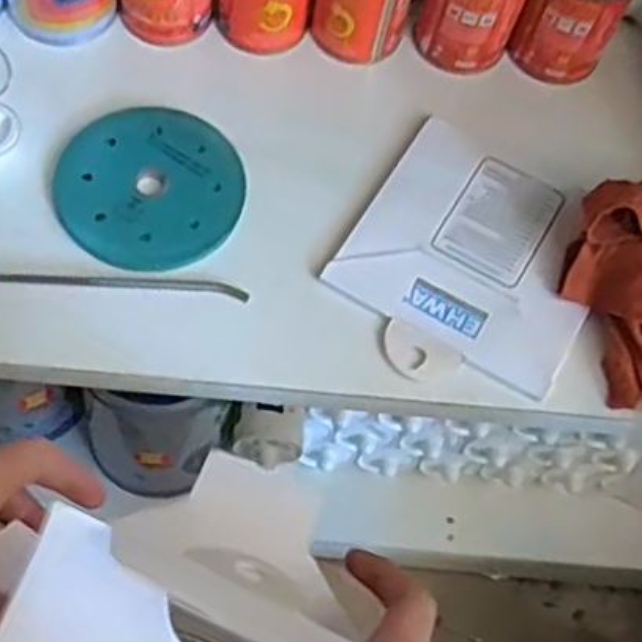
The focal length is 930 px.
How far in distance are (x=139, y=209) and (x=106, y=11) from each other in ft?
0.448

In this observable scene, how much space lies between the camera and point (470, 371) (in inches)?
19.02

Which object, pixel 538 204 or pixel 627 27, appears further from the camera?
pixel 627 27

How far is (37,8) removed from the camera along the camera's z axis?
526 millimetres

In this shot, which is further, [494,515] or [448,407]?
[494,515]

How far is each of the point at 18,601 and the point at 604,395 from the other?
32.2cm

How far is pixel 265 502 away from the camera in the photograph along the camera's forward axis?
409mm

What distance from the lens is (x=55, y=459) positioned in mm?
361

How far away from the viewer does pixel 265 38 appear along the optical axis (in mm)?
559

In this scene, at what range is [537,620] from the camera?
0.788 meters

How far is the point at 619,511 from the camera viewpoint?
742 millimetres

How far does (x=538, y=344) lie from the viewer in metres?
0.493

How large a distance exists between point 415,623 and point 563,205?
27.0cm

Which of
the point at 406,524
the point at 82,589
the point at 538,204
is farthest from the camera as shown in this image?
the point at 406,524

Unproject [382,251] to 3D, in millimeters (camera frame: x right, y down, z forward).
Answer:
(32, -37, 506)

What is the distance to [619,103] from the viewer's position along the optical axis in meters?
0.595

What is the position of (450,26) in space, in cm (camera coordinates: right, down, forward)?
(7.3, -16.9, 55.5)

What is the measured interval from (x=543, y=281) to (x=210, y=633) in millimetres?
298

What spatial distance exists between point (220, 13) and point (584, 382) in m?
0.296

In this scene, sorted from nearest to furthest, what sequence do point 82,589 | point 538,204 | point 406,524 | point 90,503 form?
point 82,589
point 90,503
point 538,204
point 406,524

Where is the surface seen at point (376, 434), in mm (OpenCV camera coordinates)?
(41, 87, 706)

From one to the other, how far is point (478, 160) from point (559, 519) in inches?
13.53

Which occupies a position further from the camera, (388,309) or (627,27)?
(627,27)
